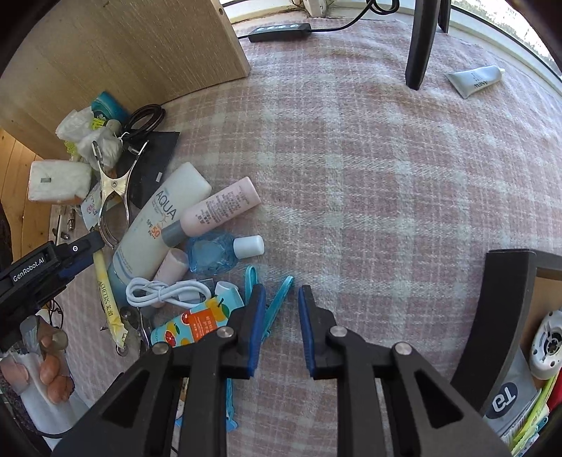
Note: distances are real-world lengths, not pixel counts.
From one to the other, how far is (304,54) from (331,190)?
0.464 feet

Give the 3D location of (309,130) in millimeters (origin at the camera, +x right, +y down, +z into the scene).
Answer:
(20, -75, 143)

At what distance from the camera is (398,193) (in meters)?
0.12

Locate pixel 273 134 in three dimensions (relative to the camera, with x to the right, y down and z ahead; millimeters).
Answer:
(-6, -75, 150)

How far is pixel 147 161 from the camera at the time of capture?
0.17 meters

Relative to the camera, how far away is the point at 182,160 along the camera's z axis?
0.17m

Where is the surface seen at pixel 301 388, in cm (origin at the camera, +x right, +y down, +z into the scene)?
(1.4, 11.3, 13.0)

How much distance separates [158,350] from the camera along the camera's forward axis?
0.204 feet

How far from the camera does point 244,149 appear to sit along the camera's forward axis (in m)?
0.15

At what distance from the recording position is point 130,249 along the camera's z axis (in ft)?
0.48

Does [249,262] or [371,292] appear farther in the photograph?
[249,262]

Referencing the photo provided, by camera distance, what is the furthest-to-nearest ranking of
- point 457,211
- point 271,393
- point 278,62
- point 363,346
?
point 278,62, point 271,393, point 457,211, point 363,346

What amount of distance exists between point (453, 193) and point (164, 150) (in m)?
0.24

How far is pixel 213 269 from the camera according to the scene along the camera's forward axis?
138mm

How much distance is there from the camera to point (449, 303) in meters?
0.11

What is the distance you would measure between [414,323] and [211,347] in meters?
0.12

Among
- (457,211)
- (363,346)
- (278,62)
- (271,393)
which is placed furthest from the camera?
(278,62)

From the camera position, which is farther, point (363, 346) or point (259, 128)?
point (259, 128)

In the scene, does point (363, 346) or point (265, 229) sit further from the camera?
point (265, 229)

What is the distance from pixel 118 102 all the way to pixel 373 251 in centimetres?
31.3

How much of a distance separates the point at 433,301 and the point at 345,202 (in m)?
0.09

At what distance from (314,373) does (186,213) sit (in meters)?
0.12

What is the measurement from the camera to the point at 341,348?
69 mm
